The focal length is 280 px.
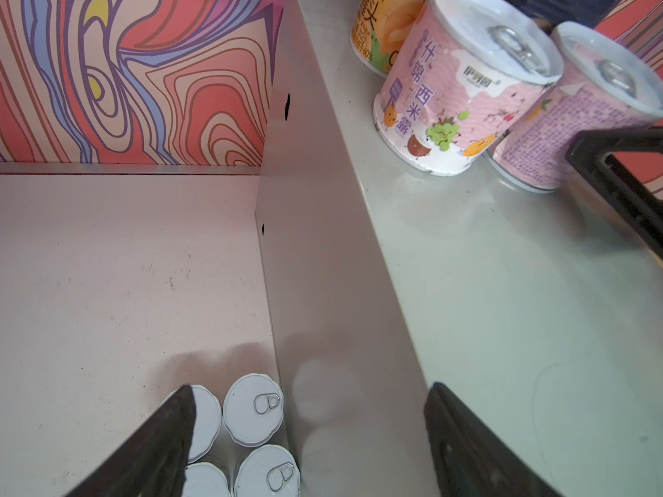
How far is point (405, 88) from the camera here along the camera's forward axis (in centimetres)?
15.5

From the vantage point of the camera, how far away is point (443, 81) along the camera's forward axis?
0.14 metres

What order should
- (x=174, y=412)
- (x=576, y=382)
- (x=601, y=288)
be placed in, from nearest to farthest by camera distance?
(x=174, y=412)
(x=576, y=382)
(x=601, y=288)

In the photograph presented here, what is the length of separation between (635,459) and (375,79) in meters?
0.24

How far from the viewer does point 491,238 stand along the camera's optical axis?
168mm

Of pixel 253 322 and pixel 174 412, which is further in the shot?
pixel 253 322

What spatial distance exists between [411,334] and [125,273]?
453 mm

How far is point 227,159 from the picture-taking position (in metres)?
0.56

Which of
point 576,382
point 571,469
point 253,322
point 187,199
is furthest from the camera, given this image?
point 187,199

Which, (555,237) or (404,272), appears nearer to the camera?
(404,272)

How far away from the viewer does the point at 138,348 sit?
372mm

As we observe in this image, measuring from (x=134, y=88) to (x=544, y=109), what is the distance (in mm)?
514

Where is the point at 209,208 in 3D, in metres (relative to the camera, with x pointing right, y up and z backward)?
(-0.230, 0.069, -0.500)

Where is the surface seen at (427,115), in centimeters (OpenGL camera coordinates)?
(5.0, 6.7, -15.3)

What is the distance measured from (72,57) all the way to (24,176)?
21.5 centimetres

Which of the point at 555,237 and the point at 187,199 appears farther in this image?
the point at 187,199

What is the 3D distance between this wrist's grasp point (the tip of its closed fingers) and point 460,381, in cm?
6.8

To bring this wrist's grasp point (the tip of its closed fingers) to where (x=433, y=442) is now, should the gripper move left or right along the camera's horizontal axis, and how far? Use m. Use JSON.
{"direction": "right", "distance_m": 0.041}

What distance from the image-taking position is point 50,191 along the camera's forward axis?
42.0 centimetres

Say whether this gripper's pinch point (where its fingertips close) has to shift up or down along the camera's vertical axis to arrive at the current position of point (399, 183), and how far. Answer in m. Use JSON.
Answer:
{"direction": "up", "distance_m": 0.085}

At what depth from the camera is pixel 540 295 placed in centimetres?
16.1

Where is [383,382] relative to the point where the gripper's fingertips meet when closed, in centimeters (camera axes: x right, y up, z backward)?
(3.5, -1.4, -5.0)

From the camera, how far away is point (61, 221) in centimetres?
40.7

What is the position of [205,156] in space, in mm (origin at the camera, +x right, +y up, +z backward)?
(-258, 175, -544)

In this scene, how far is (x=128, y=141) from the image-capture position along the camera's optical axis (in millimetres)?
469

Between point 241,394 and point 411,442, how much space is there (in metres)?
0.27

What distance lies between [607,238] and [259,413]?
365 mm
